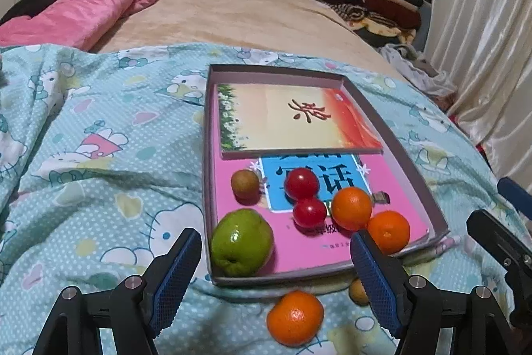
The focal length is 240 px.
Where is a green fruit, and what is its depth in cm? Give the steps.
Location: (242, 240)
Edges: (219, 221), (263, 265)
Size in pixels = sqrt((263 - 219)^2 + (265 - 221)^2) = 62 px
Real size ≈ 4.0 cm
Distance from the camera = focal length * real size / size in pixels = 240 * 4.0 / 62 = 15.5 cm
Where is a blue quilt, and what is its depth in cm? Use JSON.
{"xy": [84, 156], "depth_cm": 19.4}
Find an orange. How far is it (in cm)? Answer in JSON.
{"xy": [295, 319], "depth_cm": 13.6}
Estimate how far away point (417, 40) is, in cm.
141.8
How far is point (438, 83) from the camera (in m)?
1.087
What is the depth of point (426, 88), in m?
1.113
